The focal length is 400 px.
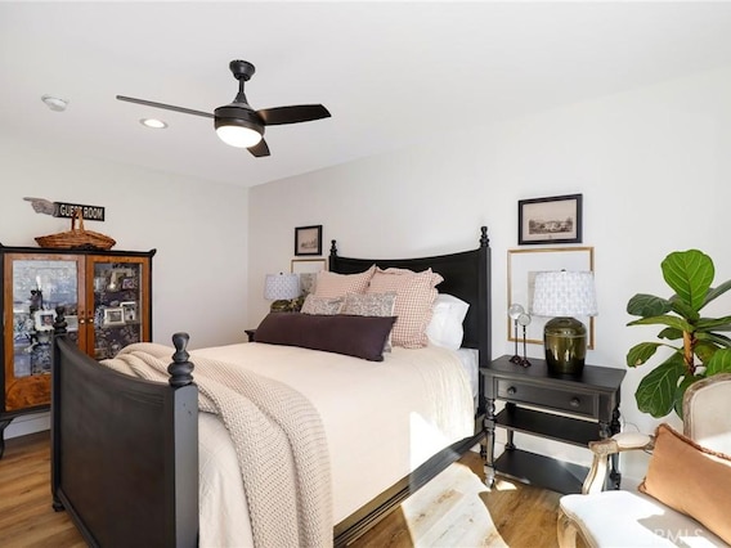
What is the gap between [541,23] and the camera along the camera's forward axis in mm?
1743

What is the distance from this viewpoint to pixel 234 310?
4.79 m

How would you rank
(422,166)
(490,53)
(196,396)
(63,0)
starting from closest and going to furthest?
(196,396)
(63,0)
(490,53)
(422,166)

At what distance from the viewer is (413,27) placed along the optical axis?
1.78 metres

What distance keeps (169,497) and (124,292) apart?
2.87 m

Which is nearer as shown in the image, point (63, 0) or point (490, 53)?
point (63, 0)

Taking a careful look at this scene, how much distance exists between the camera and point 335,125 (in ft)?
9.58

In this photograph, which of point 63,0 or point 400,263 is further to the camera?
point 400,263

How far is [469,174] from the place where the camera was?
3.04m

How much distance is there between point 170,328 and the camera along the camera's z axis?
4160 mm

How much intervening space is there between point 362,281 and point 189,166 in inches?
86.1

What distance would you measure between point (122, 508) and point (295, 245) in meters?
3.06

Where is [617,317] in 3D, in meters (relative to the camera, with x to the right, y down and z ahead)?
(1.54, 0.26, 2.43)

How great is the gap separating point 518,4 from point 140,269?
3438 mm

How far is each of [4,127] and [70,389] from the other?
2.23 metres

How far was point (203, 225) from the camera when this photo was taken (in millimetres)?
4477

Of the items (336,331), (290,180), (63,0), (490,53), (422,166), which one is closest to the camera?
(63,0)

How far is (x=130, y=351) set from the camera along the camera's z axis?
2.32 metres

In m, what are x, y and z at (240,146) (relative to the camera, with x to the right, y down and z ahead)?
(-0.67, -0.68, 2.15)

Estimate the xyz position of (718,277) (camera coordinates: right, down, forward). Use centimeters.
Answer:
(190, 2, 214)

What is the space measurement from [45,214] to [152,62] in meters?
2.16

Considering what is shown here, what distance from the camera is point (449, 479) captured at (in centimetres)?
256
